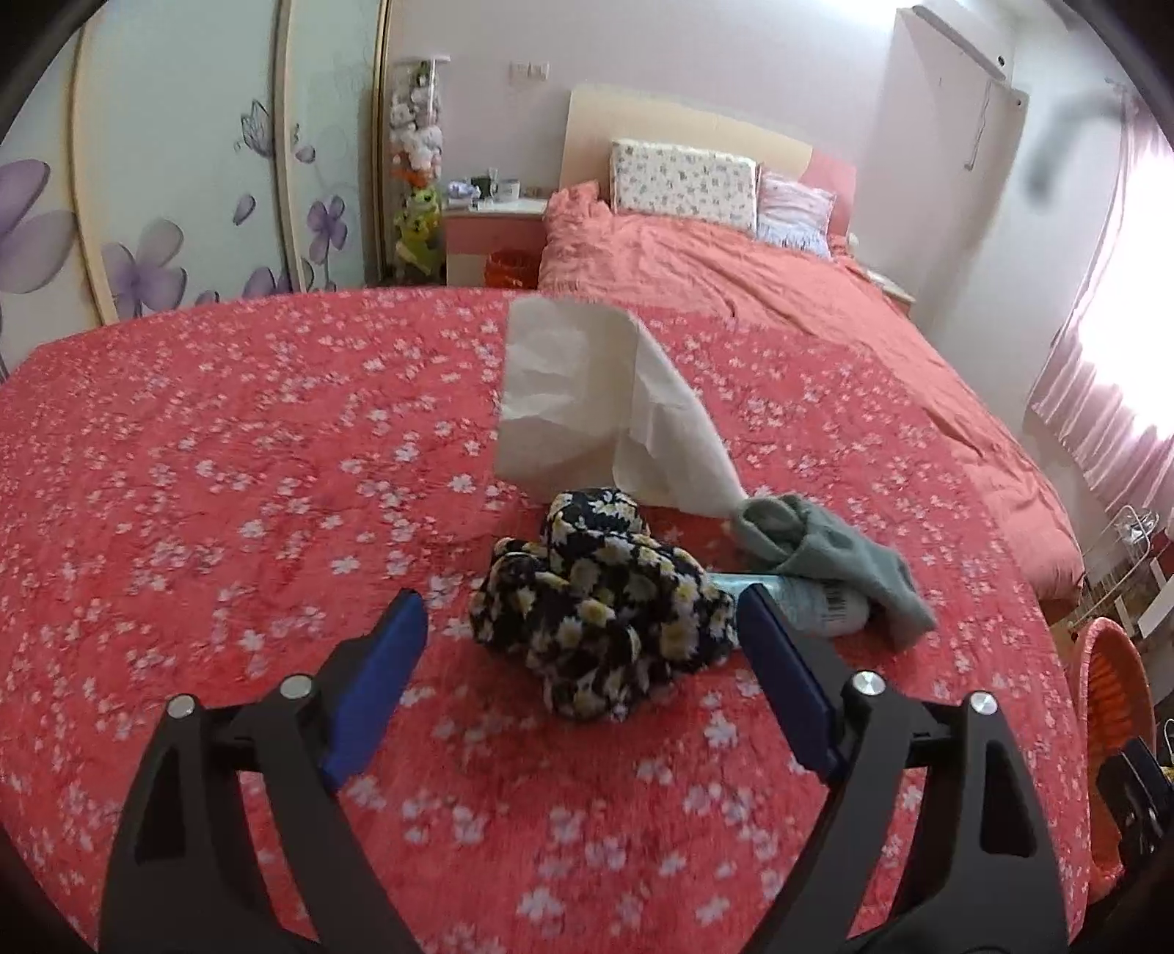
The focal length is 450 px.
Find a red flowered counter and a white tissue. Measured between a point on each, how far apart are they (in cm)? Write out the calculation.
Red flowered counter: pixel (219, 476), depth ≈ 16.9 cm
White tissue: pixel (594, 395), depth ≈ 15.4 cm
Gap across the image ≈ 18.7 cm
Depth gap = 16.9 - 15.4 = 1.5 cm
Straight-line distance = √(gap across the image² + depth gap²) = √(18.7² + 1.5²) = 18.8 cm
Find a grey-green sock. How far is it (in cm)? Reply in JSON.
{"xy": [829, 550], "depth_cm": 14.7}
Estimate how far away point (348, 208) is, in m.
1.431
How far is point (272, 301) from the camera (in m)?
0.300
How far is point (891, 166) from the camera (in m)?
1.564
